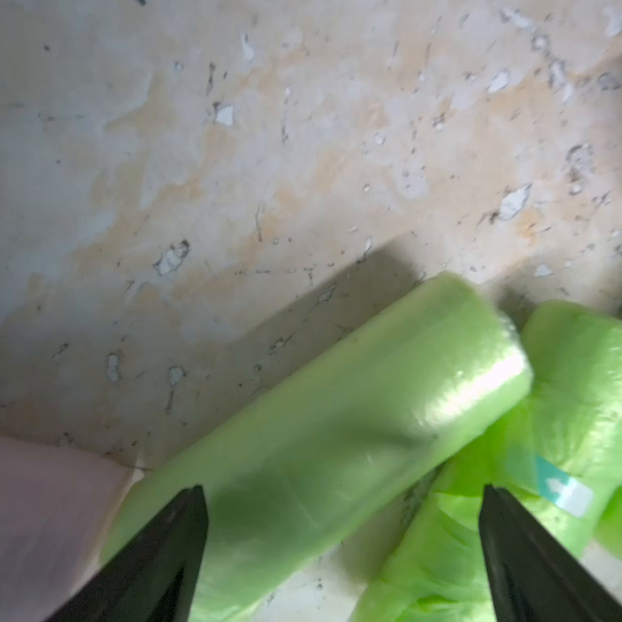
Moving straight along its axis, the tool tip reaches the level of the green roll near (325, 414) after 1.8 cm.
